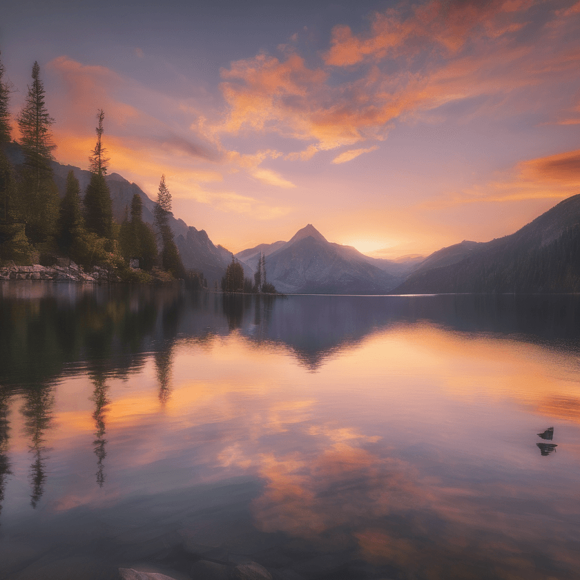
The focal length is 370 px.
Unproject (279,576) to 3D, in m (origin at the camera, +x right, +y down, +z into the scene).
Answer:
(-0.20, 5.09, 6.35)

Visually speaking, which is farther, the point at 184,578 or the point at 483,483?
the point at 483,483

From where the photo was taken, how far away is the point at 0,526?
7244 mm

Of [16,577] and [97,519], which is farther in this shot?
[97,519]

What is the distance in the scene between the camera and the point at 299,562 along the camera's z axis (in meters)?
6.81

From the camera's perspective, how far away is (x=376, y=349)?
130ft

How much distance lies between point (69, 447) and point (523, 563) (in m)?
12.3

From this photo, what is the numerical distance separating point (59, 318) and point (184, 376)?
2788 centimetres

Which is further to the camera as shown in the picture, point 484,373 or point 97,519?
point 484,373

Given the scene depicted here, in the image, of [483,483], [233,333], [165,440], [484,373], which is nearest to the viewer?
[483,483]

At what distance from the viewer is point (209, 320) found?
60850mm

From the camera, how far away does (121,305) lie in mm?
66203

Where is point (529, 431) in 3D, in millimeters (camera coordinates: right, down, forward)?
(9903, 5910, 15443)

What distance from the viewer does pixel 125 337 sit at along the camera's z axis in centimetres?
3428

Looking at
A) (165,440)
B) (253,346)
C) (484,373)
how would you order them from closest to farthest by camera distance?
(165,440)
(484,373)
(253,346)

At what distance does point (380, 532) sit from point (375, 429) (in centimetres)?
705

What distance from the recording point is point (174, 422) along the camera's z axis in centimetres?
1439

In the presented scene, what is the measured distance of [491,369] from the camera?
28692 millimetres

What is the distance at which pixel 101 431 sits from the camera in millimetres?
12803

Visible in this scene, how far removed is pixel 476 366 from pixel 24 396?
30.1 metres

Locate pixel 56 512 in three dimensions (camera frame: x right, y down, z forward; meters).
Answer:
(-5.19, 4.98, 7.82)

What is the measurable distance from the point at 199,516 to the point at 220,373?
52.2 ft

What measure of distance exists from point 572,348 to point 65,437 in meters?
46.4
